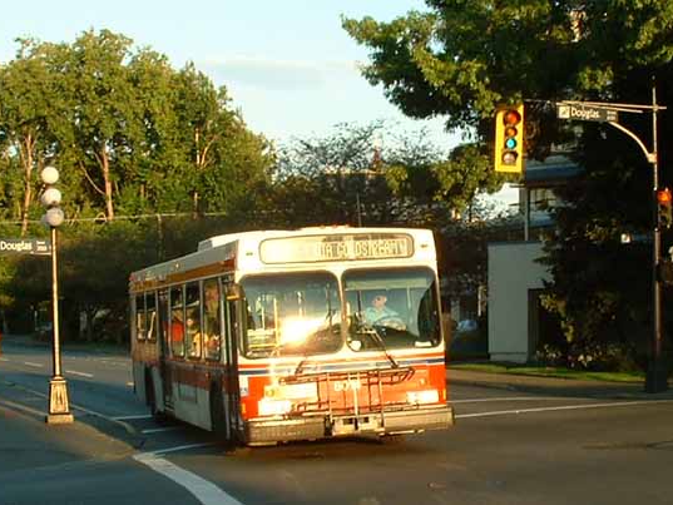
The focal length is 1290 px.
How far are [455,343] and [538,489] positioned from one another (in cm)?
3823

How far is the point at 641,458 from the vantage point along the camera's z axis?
15030mm

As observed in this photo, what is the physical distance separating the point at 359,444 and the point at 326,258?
324 cm

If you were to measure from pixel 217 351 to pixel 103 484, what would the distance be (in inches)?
132

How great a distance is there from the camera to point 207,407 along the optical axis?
18.2 m

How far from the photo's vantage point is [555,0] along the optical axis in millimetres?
29028

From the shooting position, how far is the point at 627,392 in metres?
29.2

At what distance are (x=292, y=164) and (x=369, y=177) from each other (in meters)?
4.53

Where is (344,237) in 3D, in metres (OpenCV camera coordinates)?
(0.09, -0.19, 16.22)

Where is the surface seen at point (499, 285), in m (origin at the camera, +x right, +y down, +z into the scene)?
(5.49, 1.10, 43.30)

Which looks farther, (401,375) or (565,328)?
(565,328)

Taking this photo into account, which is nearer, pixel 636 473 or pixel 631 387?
pixel 636 473

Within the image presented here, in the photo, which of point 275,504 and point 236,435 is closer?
point 275,504

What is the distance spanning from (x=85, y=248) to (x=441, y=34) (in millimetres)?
48921

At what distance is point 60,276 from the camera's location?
253 ft

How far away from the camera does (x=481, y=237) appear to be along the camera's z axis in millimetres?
52294

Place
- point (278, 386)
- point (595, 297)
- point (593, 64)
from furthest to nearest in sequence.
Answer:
1. point (595, 297)
2. point (593, 64)
3. point (278, 386)

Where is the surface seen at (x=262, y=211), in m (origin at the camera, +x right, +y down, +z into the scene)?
(-3.23, -1.81, 56.42)

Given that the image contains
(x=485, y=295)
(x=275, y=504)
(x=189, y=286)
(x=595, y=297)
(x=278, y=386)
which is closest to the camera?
(x=275, y=504)

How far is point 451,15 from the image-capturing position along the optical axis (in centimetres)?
3092

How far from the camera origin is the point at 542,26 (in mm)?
29299

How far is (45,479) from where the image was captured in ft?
50.7

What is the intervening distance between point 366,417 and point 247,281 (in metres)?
2.23
